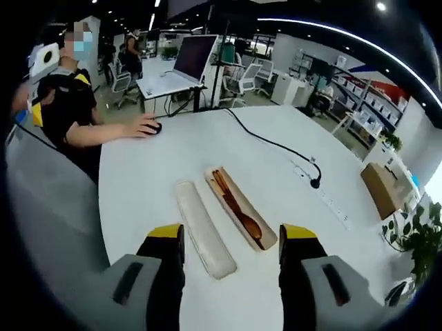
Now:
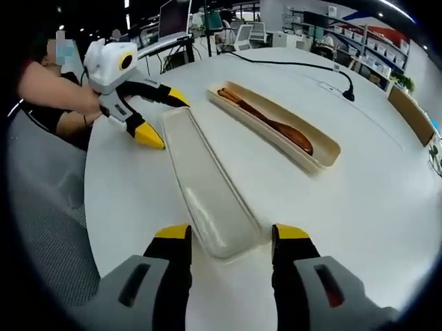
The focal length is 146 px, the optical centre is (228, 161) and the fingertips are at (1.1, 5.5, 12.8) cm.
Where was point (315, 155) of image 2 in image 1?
[263, 238]
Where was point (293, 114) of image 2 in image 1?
[256, 211]
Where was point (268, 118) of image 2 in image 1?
[240, 210]
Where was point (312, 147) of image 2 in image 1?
[261, 234]
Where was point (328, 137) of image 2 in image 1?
[272, 230]
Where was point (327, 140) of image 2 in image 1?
[271, 231]
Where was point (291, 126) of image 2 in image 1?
[252, 218]
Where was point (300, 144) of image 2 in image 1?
[254, 232]
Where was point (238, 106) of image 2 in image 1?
[224, 194]
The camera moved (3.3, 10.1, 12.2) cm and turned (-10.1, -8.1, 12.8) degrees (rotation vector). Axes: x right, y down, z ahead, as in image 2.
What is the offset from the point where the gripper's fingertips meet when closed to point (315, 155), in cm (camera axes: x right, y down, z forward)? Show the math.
Match in image 1: (263, 238)
Lens distortion: too large to triangulate
Depth by eye ≈ 15.6 cm
Right of the camera ≈ 10.7 cm
Down from the camera ≈ -0.7 cm
Offset = (right, down, depth) − fingertips = (10.7, -0.7, 15.6) − (1.1, 5.5, 12.8) = (9.6, -6.2, 2.8) cm
Between the fingers? no
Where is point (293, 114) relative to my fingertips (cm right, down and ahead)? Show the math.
Match in image 1: (256, 211)
Lens distortion: too large to triangulate
Depth by eye ≈ 18.0 cm
Right of the camera ≈ 8.9 cm
Down from the camera ≈ -6.4 cm
Offset = (right, down, depth) − fingertips = (8.9, -6.4, 18.0) − (1.1, 5.5, 12.8) = (7.8, -11.9, 5.2) cm
Between the fingers? no
